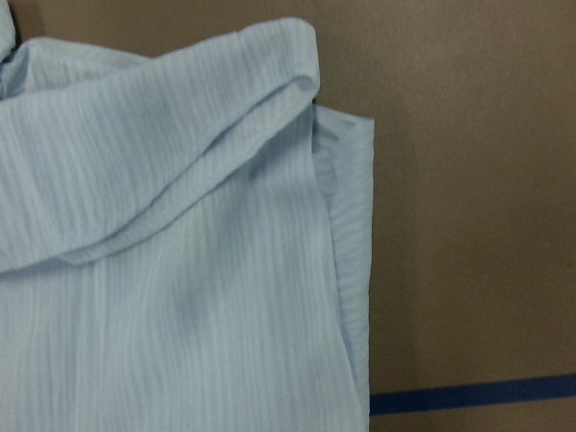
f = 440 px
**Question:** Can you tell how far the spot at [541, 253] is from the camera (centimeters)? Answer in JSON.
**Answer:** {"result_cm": 19.7}

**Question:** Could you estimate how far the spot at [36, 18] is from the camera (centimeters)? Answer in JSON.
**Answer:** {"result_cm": 26.0}

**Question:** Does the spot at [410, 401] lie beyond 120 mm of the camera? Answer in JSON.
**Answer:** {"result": true}

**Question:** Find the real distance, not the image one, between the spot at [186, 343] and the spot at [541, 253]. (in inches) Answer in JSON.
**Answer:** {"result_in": 6.8}

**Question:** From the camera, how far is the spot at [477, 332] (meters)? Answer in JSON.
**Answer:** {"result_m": 0.199}

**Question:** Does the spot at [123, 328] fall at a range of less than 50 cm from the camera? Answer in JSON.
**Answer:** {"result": true}

